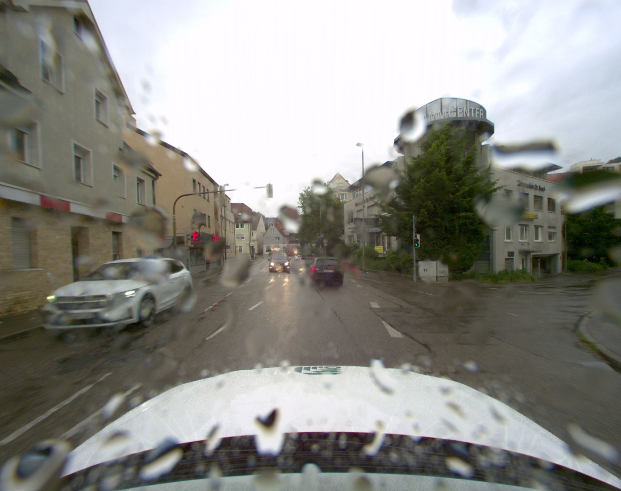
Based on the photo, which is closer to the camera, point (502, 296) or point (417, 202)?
point (502, 296)

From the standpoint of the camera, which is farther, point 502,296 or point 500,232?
point 500,232

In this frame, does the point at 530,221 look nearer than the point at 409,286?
No

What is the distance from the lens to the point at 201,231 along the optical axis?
89.4 ft

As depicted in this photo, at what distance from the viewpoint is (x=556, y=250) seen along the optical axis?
3237cm

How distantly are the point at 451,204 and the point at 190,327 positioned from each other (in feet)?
59.5

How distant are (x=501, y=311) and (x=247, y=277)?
14870mm

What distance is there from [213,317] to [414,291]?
29.8 ft

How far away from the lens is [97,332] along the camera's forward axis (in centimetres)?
619

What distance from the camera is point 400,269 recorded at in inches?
917

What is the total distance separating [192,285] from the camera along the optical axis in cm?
996

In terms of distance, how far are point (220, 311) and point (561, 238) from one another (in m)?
40.5

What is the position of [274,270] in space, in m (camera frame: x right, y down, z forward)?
(-3.28, 2.26, 25.98)

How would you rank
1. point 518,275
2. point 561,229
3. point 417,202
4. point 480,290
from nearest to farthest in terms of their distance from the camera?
point 480,290 < point 417,202 < point 518,275 < point 561,229

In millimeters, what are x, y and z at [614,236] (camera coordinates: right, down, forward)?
(36256, -1000, 34097)

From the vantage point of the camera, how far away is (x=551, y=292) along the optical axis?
53.3ft

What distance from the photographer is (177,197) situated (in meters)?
22.9

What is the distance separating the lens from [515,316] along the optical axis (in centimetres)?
790

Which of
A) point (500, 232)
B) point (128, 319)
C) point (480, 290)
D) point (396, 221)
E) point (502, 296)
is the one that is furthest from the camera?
point (500, 232)

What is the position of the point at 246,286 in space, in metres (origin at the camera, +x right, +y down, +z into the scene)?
(-3.15, 2.02, 14.02)

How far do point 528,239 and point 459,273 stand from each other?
11.8 metres

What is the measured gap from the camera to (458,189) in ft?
62.2

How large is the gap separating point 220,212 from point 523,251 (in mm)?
32688
